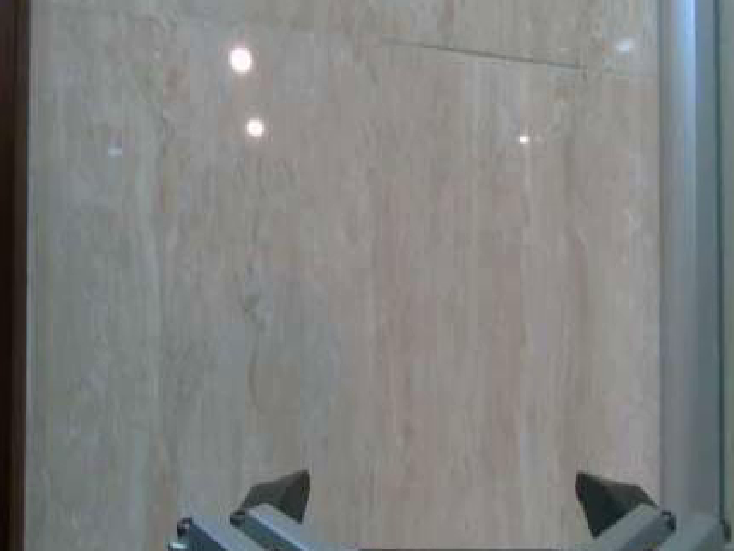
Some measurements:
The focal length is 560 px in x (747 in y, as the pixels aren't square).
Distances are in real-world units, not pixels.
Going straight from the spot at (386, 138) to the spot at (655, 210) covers 25.3 cm.
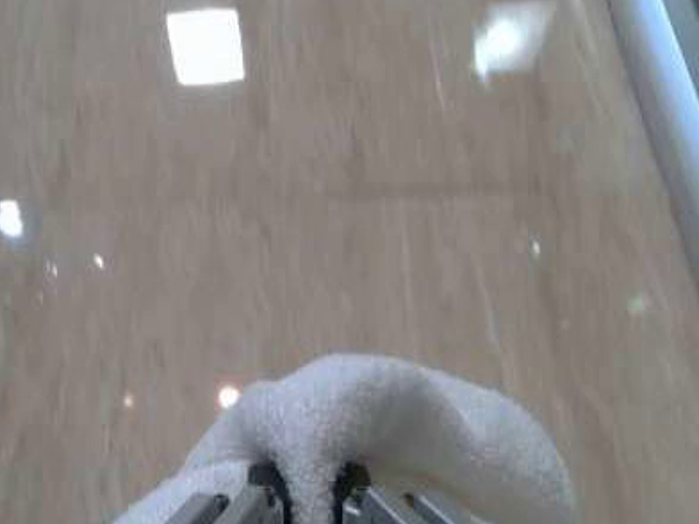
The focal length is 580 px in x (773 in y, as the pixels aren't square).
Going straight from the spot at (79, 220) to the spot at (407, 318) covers 22.1 cm.
